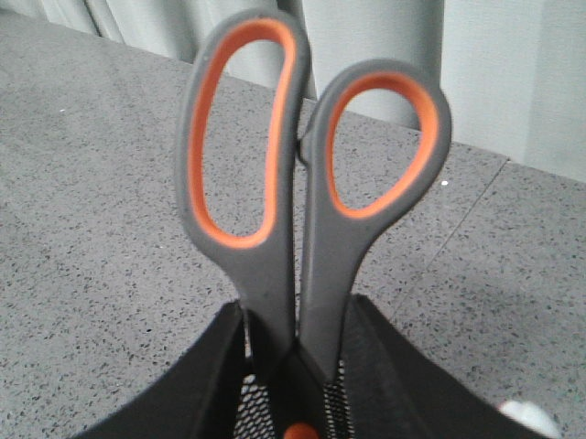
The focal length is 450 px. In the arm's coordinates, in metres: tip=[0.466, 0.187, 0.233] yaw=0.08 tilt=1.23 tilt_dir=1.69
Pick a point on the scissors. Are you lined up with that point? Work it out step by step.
Scissors: pixel (341, 232)
Where the gripper would land if lowered vertically: (299, 331)
Offset right in the image: about 0.014 m
Offset up in the image: about 0.010 m
Image right, in the arm's axes = (cos(yaw), sin(yaw)) = (cos(0.08), sin(0.08)) = (0.997, 0.080)
Image up, in the arm's axes = (-sin(yaw), cos(yaw)) = (-0.080, 0.997)
Move = offset right * image right + offset up * image up = 0.014 * (0.997, 0.080) + 0.010 * (-0.080, 0.997) = (0.013, 0.011) m
New position = tip + move = (0.466, 0.187) + (0.013, 0.011) = (0.479, 0.198) m
Length of the move = sqrt(0.013^2 + 0.011^2) = 0.017 m
Lined up (within 0.02 m)? 0.017 < 0.02, so yes
